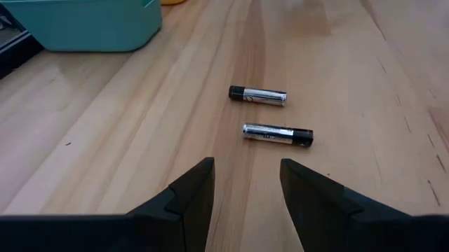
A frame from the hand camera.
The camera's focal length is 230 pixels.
Decreasing the gripper's distance from the Duracell battery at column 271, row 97 requires a lateral move to the right.
Carrying the teal bin at column 74, row 25 to the Duracell battery means a horizontal move to the right in the frame.
Sliding the teal bin at column 74, row 25 over to the Duracell battery would move it in the image in this vertical direction: down.
